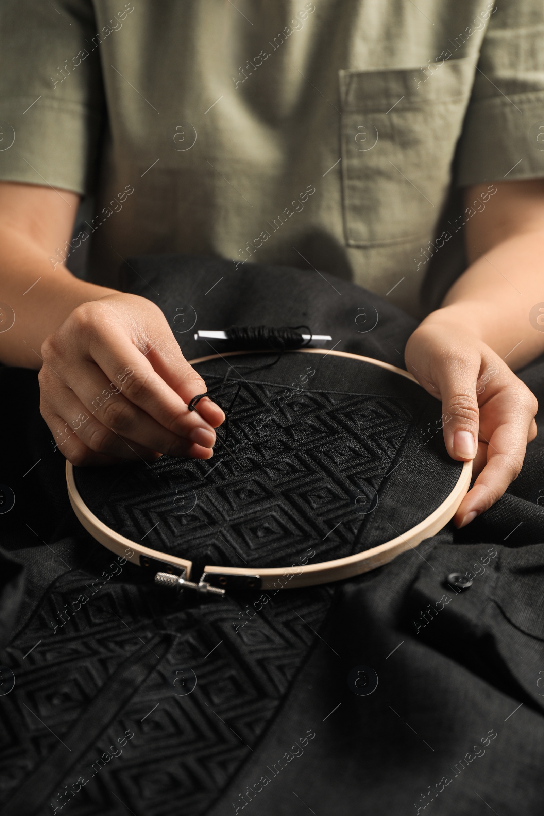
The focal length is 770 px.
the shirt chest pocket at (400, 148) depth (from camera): 21.9 in
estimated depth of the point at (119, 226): 23.3 in
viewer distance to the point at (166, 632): 13.4 in
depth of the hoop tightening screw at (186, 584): 13.8 in
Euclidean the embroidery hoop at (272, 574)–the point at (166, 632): 2.1 in
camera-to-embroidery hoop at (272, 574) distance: 13.8 in
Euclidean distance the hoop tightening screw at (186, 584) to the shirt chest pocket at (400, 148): 14.3 in
